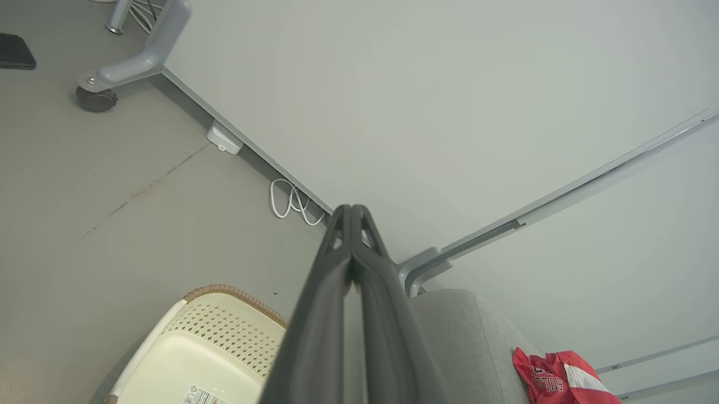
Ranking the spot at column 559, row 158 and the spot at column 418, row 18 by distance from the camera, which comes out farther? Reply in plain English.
Probably the spot at column 559, row 158.
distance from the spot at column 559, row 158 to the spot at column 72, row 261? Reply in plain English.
Somewhere around 102.3 cm.
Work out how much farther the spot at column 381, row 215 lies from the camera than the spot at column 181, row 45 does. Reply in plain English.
23.4 cm behind.
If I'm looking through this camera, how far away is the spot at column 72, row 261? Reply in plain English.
Close to 39.6 cm.
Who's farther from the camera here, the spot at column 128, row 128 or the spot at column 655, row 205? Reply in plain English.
The spot at column 655, row 205 lies farther out.
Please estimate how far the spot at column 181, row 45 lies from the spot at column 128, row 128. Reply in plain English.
Looks like 22.7 cm.
